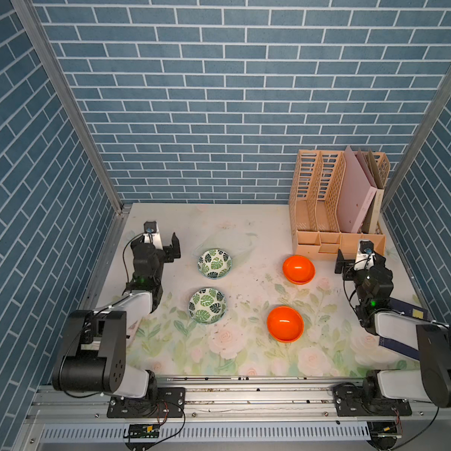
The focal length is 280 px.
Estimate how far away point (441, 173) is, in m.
0.910
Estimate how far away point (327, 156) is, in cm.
107.5
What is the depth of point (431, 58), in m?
0.820
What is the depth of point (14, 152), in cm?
68.9
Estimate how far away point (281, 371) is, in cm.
80.9
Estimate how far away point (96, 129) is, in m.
0.986
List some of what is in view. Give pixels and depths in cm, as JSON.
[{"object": "peach desk file organizer", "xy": [383, 163], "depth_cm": 104.5}, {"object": "brown folder", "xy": [372, 216], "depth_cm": 95.7}, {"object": "pink folder", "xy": [359, 189], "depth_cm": 87.5}]
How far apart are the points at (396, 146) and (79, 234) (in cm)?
120.8
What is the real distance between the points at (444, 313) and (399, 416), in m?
0.370
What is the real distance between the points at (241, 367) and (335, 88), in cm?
90.7
